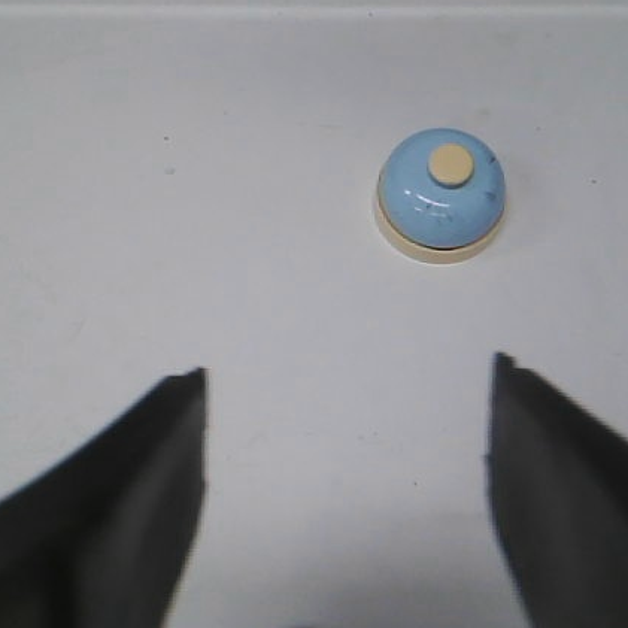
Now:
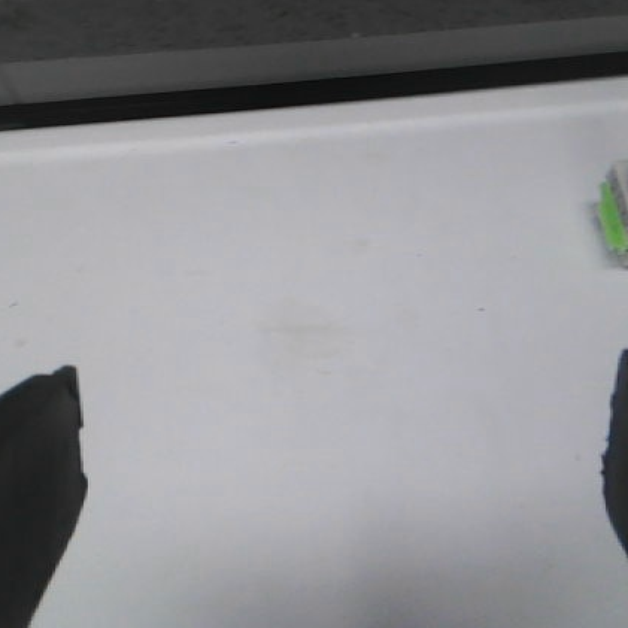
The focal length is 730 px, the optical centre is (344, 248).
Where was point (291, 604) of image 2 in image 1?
[408, 409]
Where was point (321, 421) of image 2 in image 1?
[441, 262]
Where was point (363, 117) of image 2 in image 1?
[493, 2]
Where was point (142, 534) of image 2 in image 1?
[278, 338]
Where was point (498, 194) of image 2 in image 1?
[620, 81]
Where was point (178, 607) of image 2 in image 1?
[308, 400]
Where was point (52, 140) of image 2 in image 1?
[206, 1]
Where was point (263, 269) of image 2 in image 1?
[393, 128]
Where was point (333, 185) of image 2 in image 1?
[461, 61]
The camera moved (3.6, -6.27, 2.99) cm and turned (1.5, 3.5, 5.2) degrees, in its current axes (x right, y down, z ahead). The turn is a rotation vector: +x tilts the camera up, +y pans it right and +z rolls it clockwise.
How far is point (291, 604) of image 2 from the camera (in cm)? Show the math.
In image 1: (408, 409)
Lens distortion: small
Without the rotation = (408, 409) rotated by (-1.5, -3.5, -5.2) degrees = (379, 424)
Disparity in y = 424 - 604 = -180 px
Pixels from centre = 424 - 248 = 176 px
Depth = (focal length * move down - pixels from centre * move ahead) / disparity = (730 * (-6.27) - 176 * 2.99) / (-180) = (-4577.1 - 526.24) / (-180) = -5103.34 / (-180) = 28.4 cm
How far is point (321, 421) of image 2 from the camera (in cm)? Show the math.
In image 1: (441, 262)
Lens distortion: small
Without the rotation = (441, 262) rotated by (-1.5, -3.5, -5.2) degrees = (398, 274)
Disparity in y = 274 - 421 = -147 px
Pixels from centre = 274 - 248 = 26 px
Depth = (focal length * move down - pixels from centre * move ahead) / disparity = (730 * (-6.27) - 26 * 2.99) / (-147) = (-4577.1 - 77.74) / (-147) = -4654.84 / (-147) = 31.7 cm
